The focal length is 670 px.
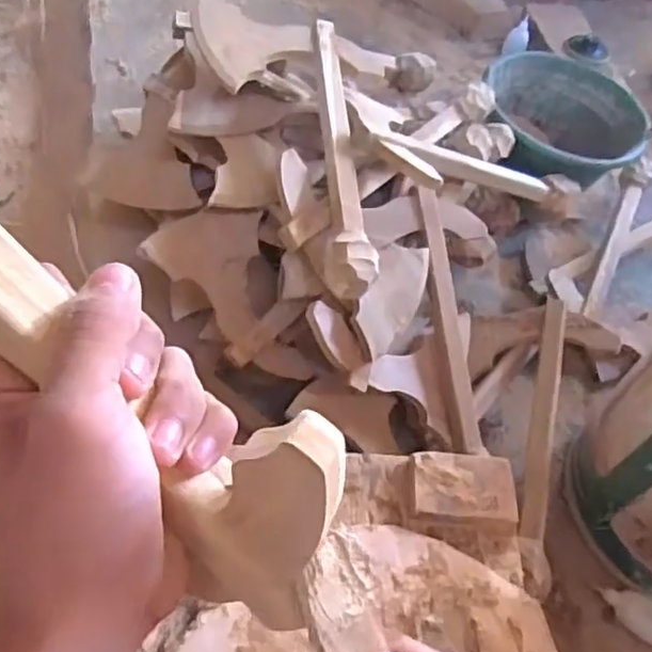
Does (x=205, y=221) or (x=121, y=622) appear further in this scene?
(x=205, y=221)

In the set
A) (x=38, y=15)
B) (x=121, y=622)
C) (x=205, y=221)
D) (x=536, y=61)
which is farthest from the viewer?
(x=38, y=15)

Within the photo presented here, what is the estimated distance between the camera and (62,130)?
45.22 inches

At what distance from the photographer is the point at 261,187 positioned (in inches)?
30.40

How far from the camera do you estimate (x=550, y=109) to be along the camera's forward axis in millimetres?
1061

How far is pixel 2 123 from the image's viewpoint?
1.15 metres

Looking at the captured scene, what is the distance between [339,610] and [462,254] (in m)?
0.71

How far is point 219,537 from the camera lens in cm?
24.6

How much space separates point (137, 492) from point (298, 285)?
548 mm

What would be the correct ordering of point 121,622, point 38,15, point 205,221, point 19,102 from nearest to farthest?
point 121,622 → point 205,221 → point 19,102 → point 38,15

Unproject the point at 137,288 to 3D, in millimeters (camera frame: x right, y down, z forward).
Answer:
(-69, -14, 242)

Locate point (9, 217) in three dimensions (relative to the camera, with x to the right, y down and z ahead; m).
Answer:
(-0.504, -0.174, 1.049)

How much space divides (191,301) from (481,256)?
0.40m

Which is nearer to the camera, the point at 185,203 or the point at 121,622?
the point at 121,622

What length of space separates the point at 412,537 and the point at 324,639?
1.200 ft

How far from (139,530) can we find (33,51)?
1311mm

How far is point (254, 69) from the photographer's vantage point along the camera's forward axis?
0.75 m

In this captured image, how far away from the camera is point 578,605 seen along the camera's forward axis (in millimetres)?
765

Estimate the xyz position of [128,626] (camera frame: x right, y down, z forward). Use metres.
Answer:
(-0.064, 0.097, 0.224)

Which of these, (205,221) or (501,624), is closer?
(501,624)

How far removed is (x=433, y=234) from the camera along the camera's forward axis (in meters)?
0.80

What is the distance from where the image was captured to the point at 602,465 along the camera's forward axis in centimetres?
73.0

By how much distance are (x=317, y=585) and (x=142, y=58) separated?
3.943ft
